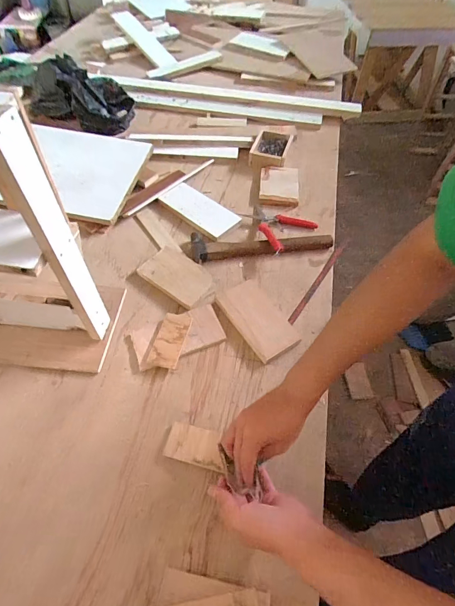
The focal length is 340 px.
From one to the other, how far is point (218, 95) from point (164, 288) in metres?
0.790

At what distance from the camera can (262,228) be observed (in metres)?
0.754

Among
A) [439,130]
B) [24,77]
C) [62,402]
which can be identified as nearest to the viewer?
[62,402]

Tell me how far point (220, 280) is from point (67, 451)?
0.385 metres

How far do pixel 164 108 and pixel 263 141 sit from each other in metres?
0.387

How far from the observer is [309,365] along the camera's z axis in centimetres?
44.9

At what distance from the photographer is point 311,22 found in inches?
58.70

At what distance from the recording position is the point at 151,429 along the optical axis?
543mm

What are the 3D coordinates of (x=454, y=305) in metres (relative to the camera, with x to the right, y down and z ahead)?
(0.263, 0.002, 0.400)

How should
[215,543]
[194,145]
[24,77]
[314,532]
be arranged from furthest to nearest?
1. [24,77]
2. [194,145]
3. [215,543]
4. [314,532]

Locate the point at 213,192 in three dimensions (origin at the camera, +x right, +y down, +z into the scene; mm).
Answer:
(-36, -283, 867)

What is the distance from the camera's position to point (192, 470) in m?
0.506

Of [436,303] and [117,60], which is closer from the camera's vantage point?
[436,303]

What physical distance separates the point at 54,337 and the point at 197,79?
1.088 meters

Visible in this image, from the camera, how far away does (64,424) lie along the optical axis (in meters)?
0.545

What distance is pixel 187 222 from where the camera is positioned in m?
0.778

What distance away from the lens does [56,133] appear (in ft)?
2.840

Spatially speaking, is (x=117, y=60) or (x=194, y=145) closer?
(x=194, y=145)

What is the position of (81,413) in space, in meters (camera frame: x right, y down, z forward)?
(-0.234, 0.177, 0.554)

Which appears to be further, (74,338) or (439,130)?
(439,130)

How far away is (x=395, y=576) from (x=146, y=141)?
3.234ft

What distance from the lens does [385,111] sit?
239.9 cm

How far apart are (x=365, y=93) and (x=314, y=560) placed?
2.668m
